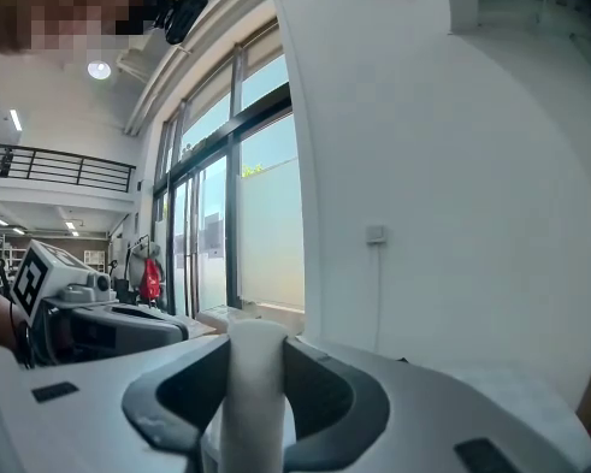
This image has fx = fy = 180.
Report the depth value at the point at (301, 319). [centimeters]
139.6 centimeters

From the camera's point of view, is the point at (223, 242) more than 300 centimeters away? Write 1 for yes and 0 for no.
0

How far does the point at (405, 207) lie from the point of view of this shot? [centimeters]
81.2 centimeters

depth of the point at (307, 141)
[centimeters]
109.6 centimeters

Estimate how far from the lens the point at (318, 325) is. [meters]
0.917 meters

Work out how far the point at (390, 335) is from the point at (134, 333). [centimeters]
95.2 centimeters

